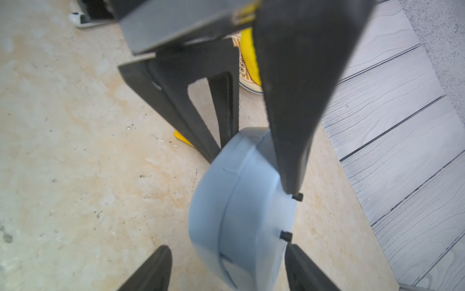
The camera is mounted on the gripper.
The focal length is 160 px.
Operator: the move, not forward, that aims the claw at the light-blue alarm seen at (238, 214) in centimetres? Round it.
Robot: Jog 0 cm right and 3 cm up.
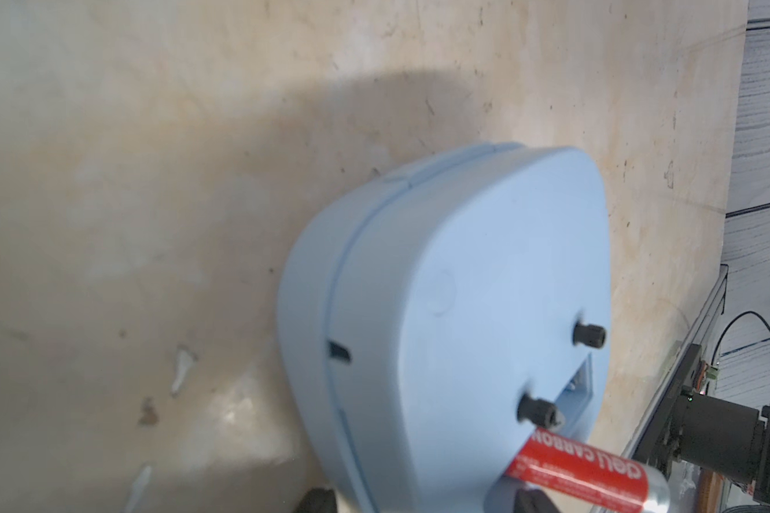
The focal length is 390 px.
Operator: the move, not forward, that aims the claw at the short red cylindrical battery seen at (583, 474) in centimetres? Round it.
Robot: Jog 4 cm right and 1 cm up.
